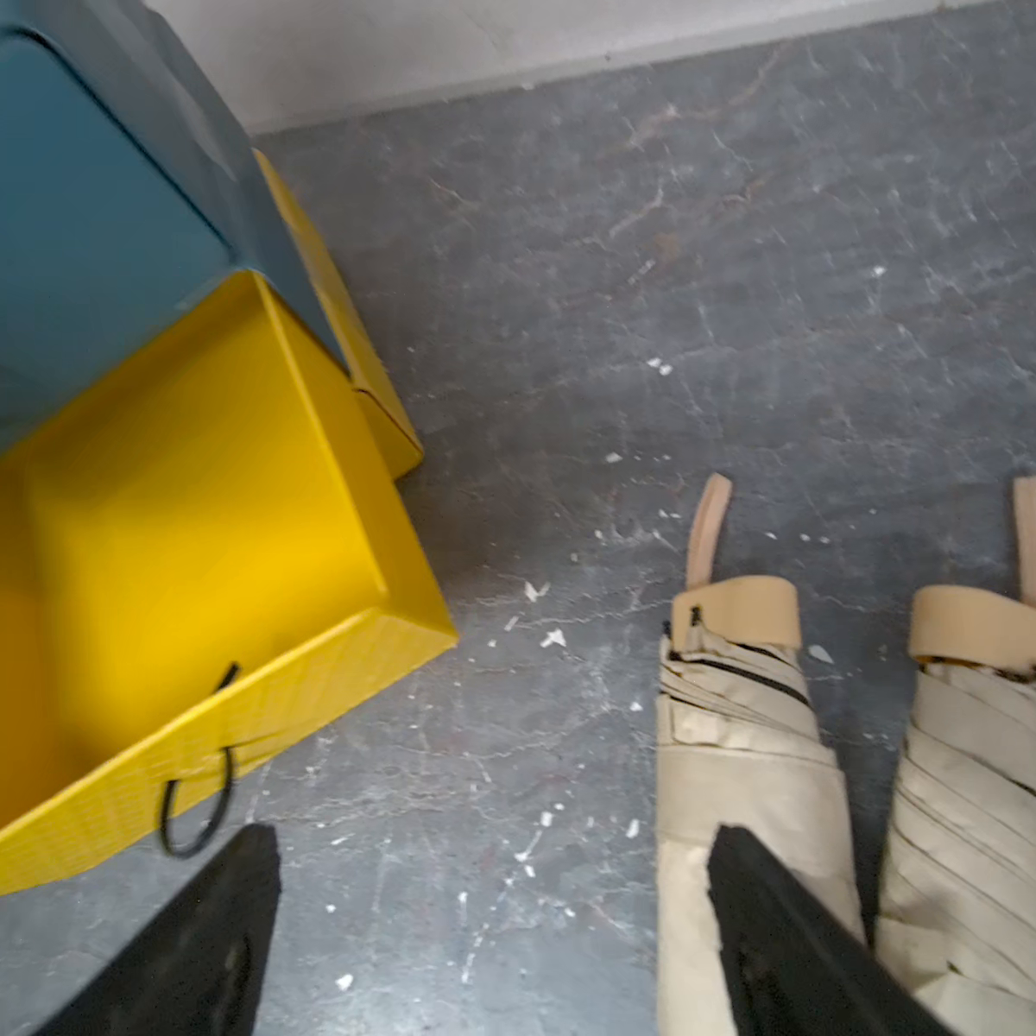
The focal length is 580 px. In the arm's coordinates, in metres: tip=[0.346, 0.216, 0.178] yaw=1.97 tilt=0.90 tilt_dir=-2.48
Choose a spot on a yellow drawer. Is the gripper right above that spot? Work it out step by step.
Yellow drawer: at (135, 556)
Going straight down, the gripper lands at: (630, 809)
Offset right in the picture ≈ -0.202 m
Offset up in the picture ≈ 0.096 m
Picture right, in the arm's axes = (cos(yaw), sin(yaw)) = (cos(1.97), sin(1.97)) = (-0.389, 0.921)
Picture up, in the arm's axes = (-sin(yaw), cos(yaw)) = (-0.921, -0.389)
Move = offset right * picture right + offset up * picture up = -0.202 * (-0.389, 0.921) + 0.096 * (-0.921, -0.389) = (-0.010, -0.223) m
Target = tip + move = (0.346, 0.216) + (-0.010, -0.223) = (0.336, -0.007) m
Length of the move = sqrt((-0.010)^2 + (-0.223)^2) = 0.223 m
Lined up (within 0.02 m)? 0.223 >= 0.02, so no
